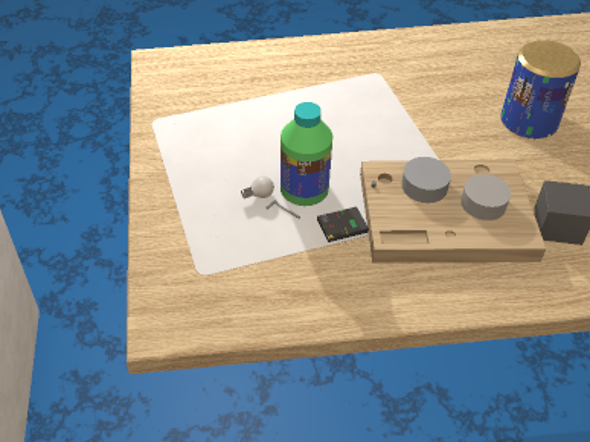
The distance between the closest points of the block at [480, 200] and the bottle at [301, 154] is 41 millimetres.
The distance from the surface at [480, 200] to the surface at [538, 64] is 200 millimetres.
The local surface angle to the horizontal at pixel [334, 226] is 1 deg.
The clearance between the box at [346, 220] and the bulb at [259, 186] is 64 millimetres.
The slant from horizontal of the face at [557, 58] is 0 deg.
